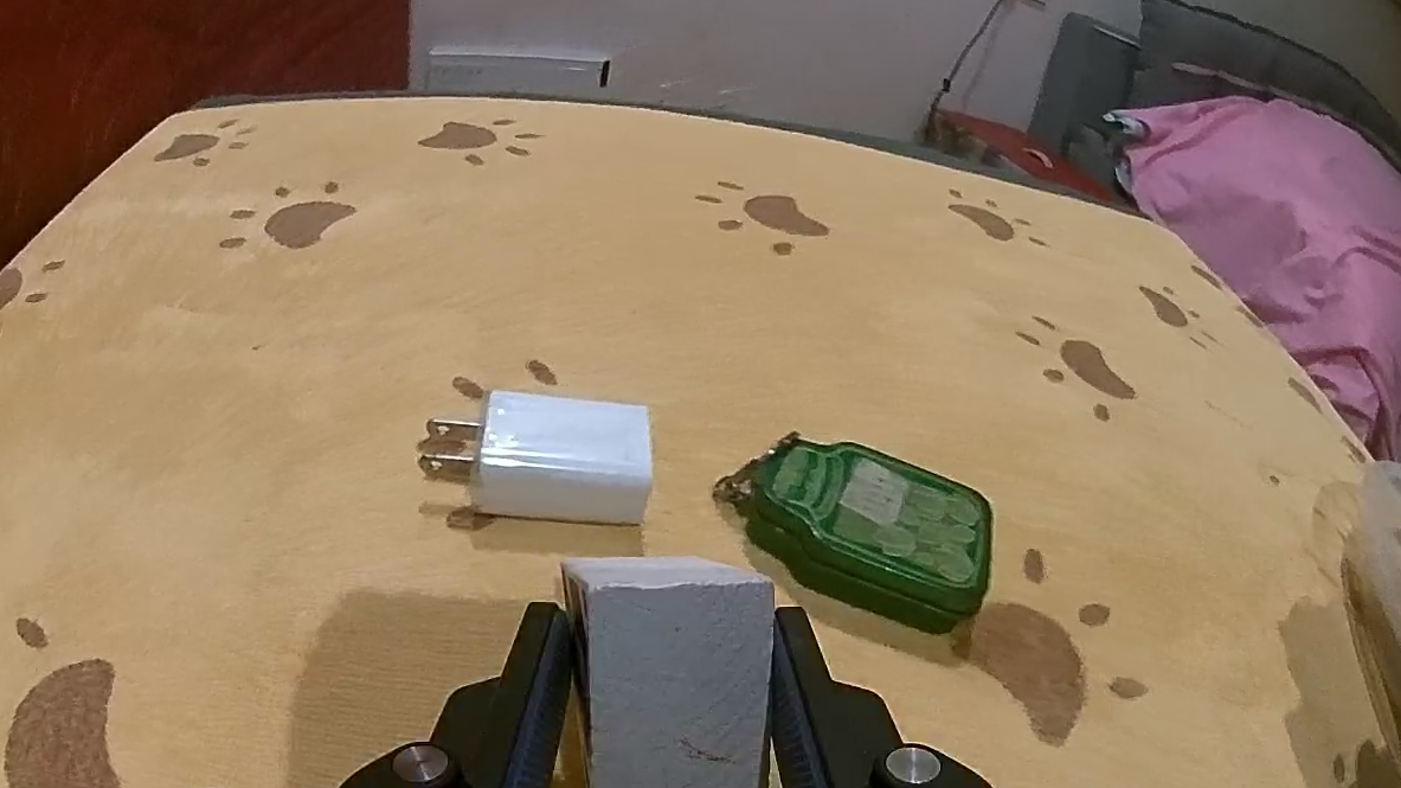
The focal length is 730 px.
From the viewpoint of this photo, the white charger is 0.17 m away.
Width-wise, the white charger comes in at 0.03 m.
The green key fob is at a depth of 0.18 m.
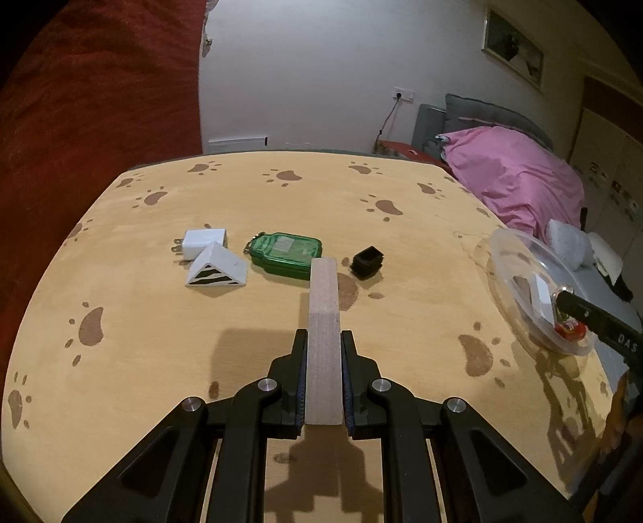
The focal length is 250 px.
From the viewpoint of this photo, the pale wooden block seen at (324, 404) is 0.09 m away.
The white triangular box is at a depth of 0.20 m.
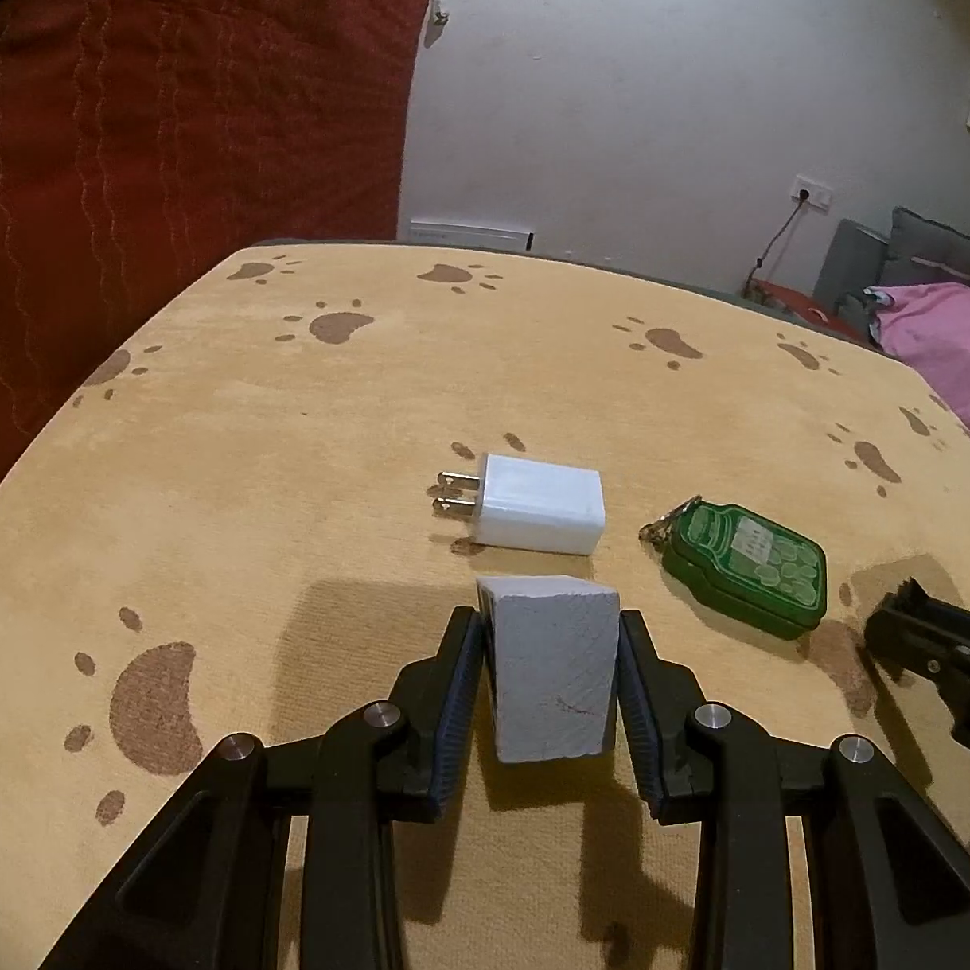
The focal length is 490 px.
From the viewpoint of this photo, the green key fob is 0.16 m away.
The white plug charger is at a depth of 0.16 m.
